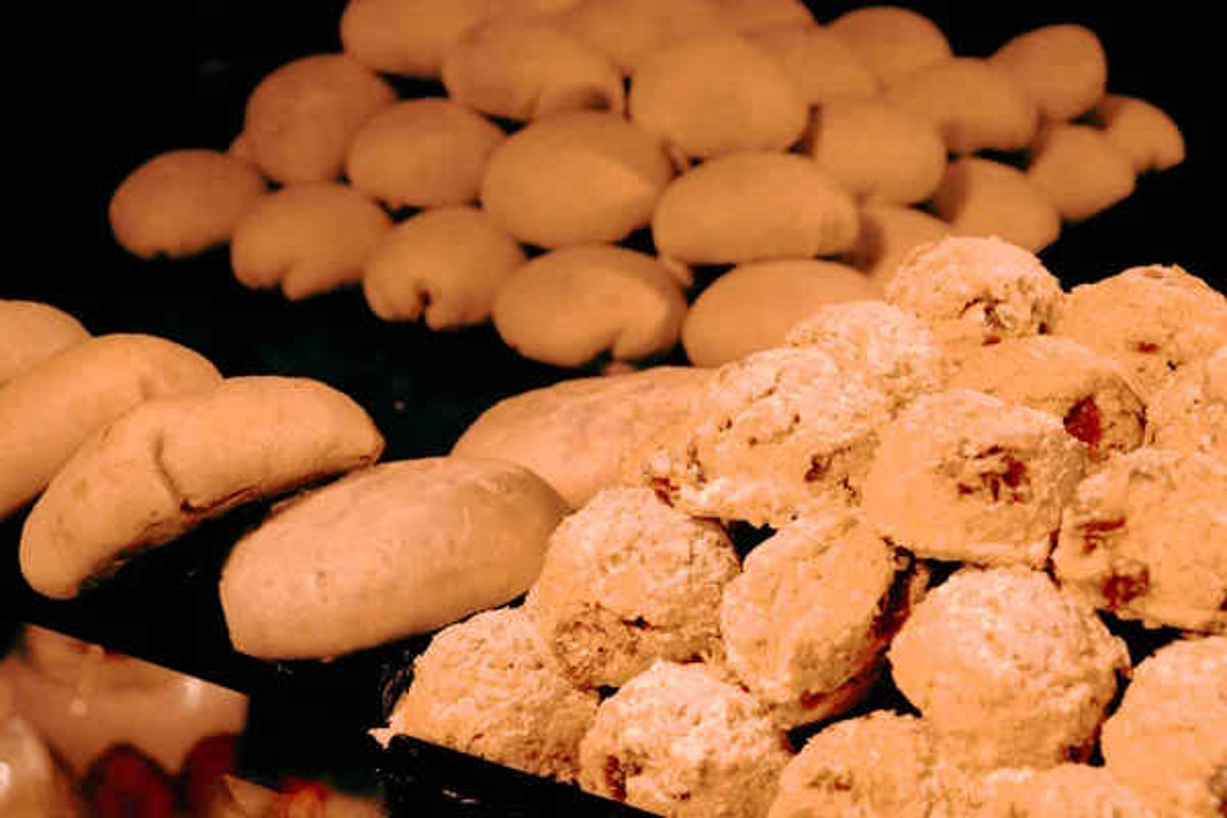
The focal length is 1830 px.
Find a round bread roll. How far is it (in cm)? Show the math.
Pixel: (185, 471)
Edge pixels: (21, 544), (352, 401)
Size in pixels = √((352 - 21)² + (544 - 401)²) = 361 px
Real size ≈ 11.0 cm
Depth = focal length × real size / size in pixels = 1830 × 11.0 / 361 = 55.8 cm
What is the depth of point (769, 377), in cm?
46.2
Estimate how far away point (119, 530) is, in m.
0.55
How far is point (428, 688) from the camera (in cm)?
47.6
